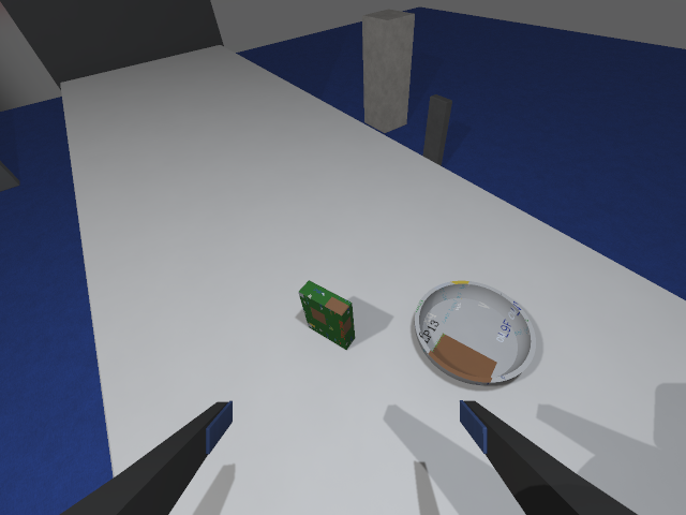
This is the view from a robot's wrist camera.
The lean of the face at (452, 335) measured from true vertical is 90°.
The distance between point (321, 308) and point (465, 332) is 146 mm.
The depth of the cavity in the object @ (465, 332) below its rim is 18 mm.
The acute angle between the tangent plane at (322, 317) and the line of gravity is 0°.
